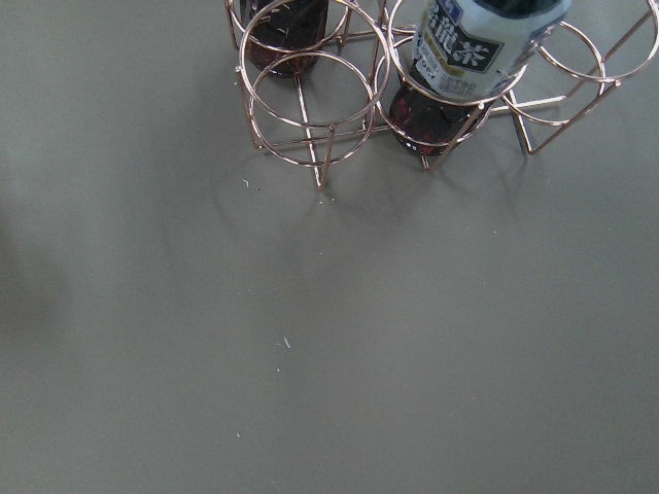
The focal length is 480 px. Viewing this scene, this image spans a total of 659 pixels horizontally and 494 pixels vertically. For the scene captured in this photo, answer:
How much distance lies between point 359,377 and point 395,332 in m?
0.043

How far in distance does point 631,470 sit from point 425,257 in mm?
220

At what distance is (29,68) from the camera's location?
38.7 cm

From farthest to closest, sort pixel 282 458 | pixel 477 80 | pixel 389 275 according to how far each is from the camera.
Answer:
pixel 389 275
pixel 282 458
pixel 477 80

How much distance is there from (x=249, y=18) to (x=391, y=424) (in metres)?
0.312

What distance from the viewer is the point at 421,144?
14.53 inches

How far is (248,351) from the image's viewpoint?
0.355m

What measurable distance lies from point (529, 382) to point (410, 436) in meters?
0.101

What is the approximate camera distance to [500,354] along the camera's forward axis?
1.202 feet

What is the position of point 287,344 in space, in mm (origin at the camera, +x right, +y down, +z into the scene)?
(-31, 71, 358)

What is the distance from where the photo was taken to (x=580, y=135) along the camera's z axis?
1.338 ft

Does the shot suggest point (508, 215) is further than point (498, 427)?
Yes

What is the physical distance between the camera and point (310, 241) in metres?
0.374

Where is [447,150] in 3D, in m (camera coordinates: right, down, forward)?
(0.083, -0.070, 0.338)

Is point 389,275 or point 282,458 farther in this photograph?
point 389,275

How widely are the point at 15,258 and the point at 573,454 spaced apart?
440 millimetres

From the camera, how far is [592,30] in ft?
1.407

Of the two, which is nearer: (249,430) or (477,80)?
(477,80)

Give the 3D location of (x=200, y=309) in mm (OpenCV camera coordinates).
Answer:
(-97, 44, 358)

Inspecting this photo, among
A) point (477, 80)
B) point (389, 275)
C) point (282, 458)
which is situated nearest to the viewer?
point (477, 80)

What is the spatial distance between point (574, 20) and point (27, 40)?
0.472m

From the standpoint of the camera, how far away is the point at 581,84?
16.29 inches

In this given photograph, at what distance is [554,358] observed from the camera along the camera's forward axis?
1.208 feet
